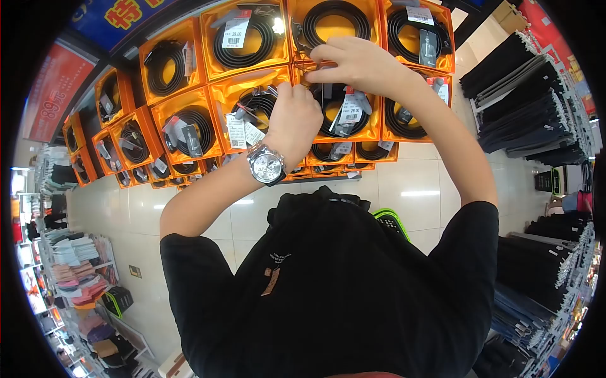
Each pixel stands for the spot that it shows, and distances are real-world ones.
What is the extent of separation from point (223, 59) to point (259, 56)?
67 millimetres

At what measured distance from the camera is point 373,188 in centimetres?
150.1

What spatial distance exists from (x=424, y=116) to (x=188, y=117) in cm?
42.2

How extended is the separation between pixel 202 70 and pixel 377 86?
0.30 meters

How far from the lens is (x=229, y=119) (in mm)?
321

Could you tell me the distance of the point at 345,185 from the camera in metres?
1.53

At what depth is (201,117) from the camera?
32.2 centimetres

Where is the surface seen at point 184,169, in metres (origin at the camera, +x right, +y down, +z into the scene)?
(-0.478, -0.103, 0.625)

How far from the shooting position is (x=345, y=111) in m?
0.29

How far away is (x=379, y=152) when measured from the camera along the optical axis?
586 mm

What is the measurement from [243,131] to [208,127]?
0.08 metres

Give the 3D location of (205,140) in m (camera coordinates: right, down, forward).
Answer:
(-0.216, -0.117, 0.350)

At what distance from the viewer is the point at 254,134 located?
34.3 cm

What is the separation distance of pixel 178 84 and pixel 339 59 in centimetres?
30.3

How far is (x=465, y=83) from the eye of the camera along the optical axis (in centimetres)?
133.9

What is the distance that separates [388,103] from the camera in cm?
30.2

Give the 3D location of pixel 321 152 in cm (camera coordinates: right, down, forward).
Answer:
(3.4, -14.2, 60.7)

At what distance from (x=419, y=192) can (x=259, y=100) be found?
1519 mm
